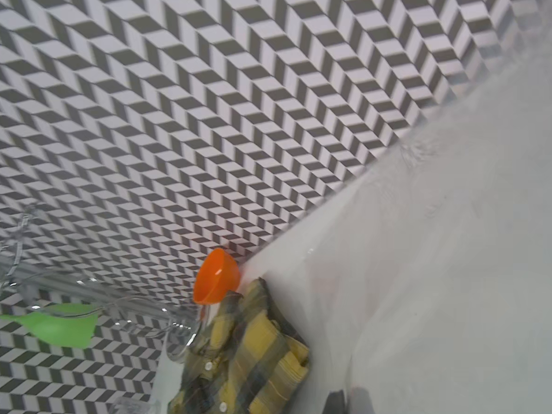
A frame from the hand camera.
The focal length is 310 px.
the spot at pixel (526, 263) camera distance:
252 mm.
farther of the yellow plaid folded shirt seen at (240, 371) and the spot at pixel (174, 307):
The spot at pixel (174, 307).
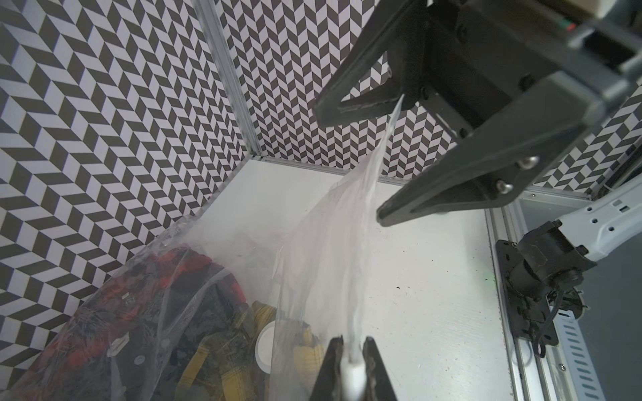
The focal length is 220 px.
the folded shirt seen at (149, 287) camera distance:
406 mm.
farther of the spot at pixel (466, 318) and the spot at pixel (165, 130):
The spot at pixel (165, 130).
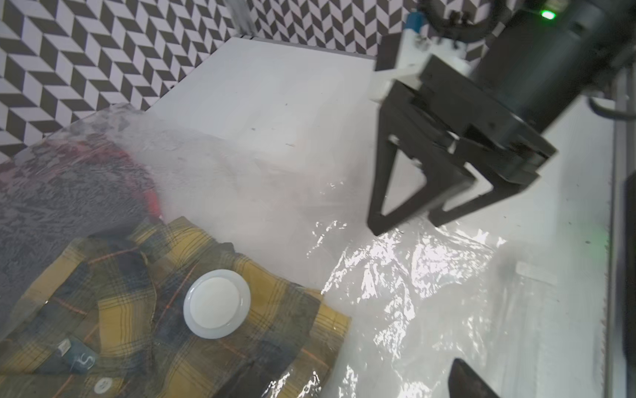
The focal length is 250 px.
the valve seen at (217, 303) camera distance:
226 mm.
farther of the spot at pixel (480, 298) and the spot at pixel (300, 74):
The spot at pixel (300, 74).
